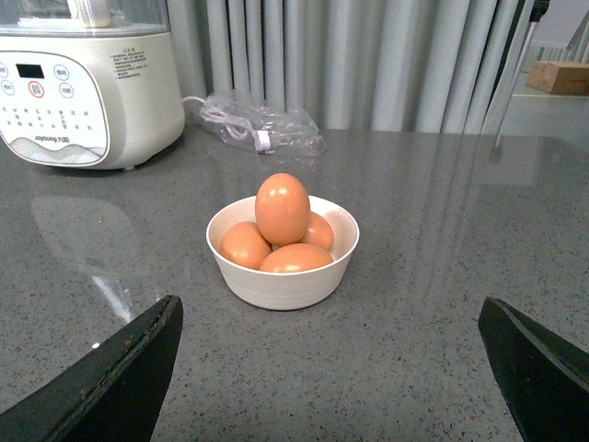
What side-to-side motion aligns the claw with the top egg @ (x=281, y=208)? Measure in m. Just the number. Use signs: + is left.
0.019
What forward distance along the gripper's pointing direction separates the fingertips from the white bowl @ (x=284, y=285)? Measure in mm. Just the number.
116
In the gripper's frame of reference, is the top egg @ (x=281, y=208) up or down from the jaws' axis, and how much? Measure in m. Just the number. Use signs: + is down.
0.053
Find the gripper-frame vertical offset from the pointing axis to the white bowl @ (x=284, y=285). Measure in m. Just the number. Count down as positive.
0.087
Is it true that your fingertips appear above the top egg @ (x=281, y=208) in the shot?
nope
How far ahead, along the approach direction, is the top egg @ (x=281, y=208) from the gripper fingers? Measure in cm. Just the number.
16.1
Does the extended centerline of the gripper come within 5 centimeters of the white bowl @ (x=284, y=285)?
nope
